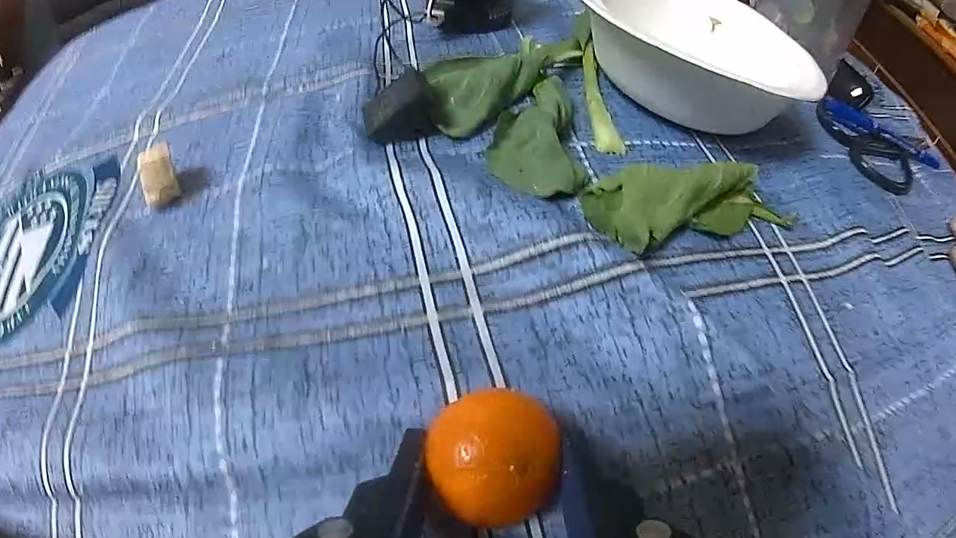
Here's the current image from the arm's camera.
For horizontal centring in the image, the white bowl @ (719,78) has to move to the left.
To reach the white bowl @ (719,78), the orange @ (488,447) would have to move horizontally in the image, toward the right.
Considering only the image's vertical axis, the way the white bowl @ (719,78) lies from the orange @ (488,447) is up.
toward the orange @ (488,447), the camera-relative depth direction for the white bowl @ (719,78): closer
